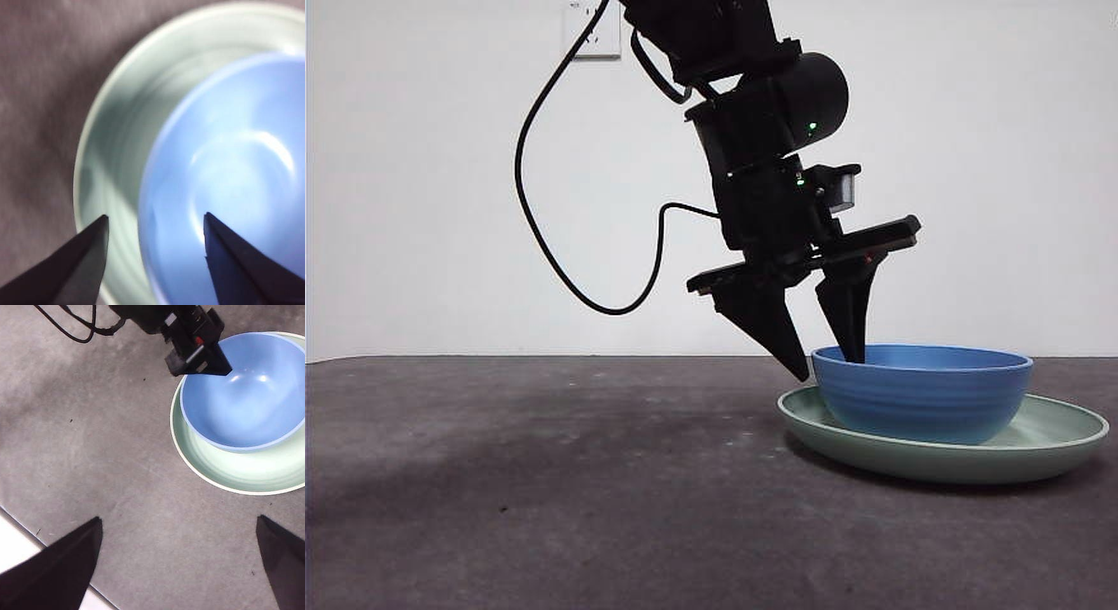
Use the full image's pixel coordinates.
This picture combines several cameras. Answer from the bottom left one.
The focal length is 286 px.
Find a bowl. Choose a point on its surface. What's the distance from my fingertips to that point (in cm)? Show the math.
Where the fingertips would meet: at (181, 525), depth ≈ 12.3 cm
Bowl: at (250, 394), depth ≈ 35.4 cm
Ahead = object depth − fingertip depth = 35.4 − 12.3 = 23.1 cm
Right of the fingertips ≈ 8.6 cm
Down from the fingertips ≈ -10.7 cm
Total distance = √(ahead² + right² + down²) = √(23.1² + 8.6² + (-10.7)²) = 26.9 cm
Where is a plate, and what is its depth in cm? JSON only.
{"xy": [276, 467], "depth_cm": 31.2}
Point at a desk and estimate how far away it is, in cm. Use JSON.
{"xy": [98, 432], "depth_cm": 39.6}
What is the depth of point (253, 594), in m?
0.277
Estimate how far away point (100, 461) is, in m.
0.379
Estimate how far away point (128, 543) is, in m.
0.330
